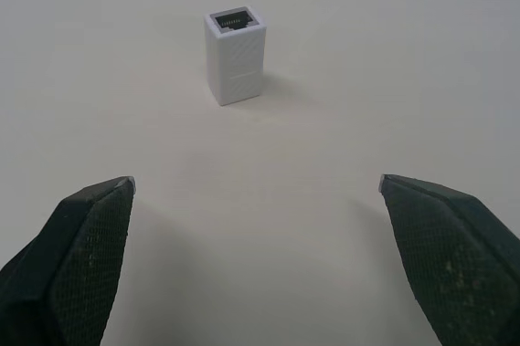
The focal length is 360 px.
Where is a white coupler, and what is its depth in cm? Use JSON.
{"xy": [235, 56], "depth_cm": 13.8}
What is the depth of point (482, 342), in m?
0.061
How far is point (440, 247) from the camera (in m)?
0.072
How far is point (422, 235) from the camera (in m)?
0.079
